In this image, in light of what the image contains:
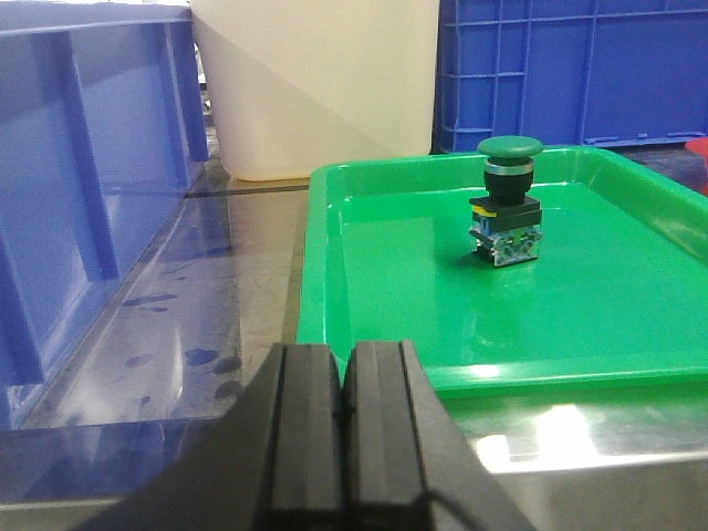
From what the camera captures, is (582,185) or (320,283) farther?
(582,185)

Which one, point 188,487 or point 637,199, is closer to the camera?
point 188,487

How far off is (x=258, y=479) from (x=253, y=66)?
483 millimetres

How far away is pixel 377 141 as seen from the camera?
1.792 feet

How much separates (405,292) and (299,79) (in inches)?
10.88

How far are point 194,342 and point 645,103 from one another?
52.0cm

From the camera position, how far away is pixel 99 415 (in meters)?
0.239

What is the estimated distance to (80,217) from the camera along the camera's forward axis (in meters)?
0.305

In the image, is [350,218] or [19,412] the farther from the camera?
[350,218]

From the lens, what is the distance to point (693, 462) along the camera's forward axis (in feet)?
0.541

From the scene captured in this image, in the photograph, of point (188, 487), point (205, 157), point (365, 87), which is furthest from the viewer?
point (205, 157)

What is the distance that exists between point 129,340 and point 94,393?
1.80 inches

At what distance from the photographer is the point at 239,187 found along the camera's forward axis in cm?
54.7

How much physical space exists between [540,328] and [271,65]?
35.0 cm

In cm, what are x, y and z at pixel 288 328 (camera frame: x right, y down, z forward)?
(-2.9, 4.6, 29.5)

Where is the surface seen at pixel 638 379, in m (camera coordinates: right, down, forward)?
(0.108, 0.050, 0.199)

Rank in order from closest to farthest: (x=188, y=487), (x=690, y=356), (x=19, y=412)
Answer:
(x=188, y=487), (x=690, y=356), (x=19, y=412)

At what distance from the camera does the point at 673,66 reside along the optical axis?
0.553m

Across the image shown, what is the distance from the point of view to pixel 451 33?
546mm

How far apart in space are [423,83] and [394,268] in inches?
10.03

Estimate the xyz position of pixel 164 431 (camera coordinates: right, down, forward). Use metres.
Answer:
(-0.067, 0.071, 0.208)

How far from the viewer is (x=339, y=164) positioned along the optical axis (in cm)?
49.2

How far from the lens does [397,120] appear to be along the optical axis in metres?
0.540
